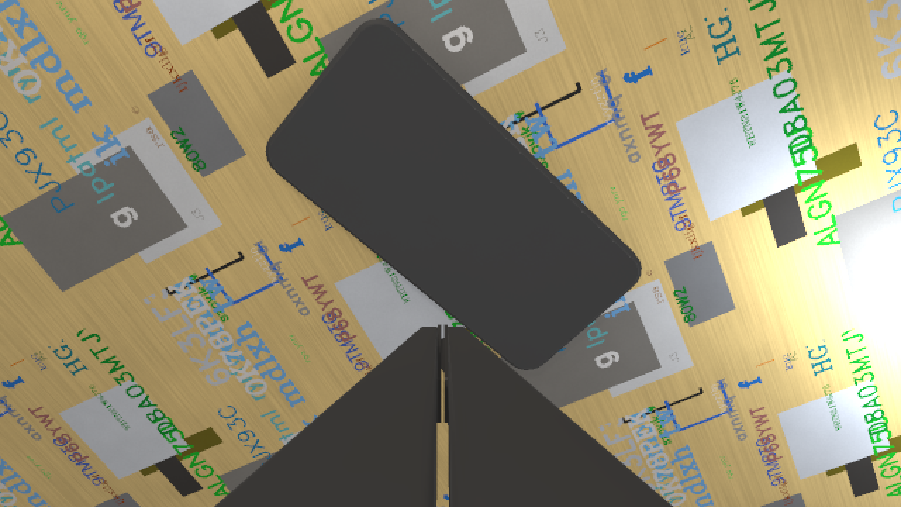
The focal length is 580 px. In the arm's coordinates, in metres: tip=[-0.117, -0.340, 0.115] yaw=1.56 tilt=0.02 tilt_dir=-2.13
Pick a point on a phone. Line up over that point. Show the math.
Phone: pixel (449, 197)
Spot straight below the gripper: (446, 214)
Offset right in the image ≈ 0.001 m
Offset up in the image ≈ 0.007 m
Image right, in the arm's axes = (cos(yaw), sin(yaw)) = (cos(1.56), sin(1.56)) = (0.011, 1.000)
Image up, in the arm's axes = (-sin(yaw), cos(yaw)) = (-1.000, 0.011)
Move = offset right × image right + offset up × image up = 0.001 × (0.011, 1.000) + 0.007 × (-1.000, 0.011) = (-0.007, 0.001) m
Goal = tip + move = (-0.117, -0.340) + (-0.007, 0.001) = (-0.124, -0.339) m
Length of the move = √((-0.007)² + 0.001²) = 0.007 m
Lined up before the move (within 0.02 m)? 0.007 < 0.02, so yes
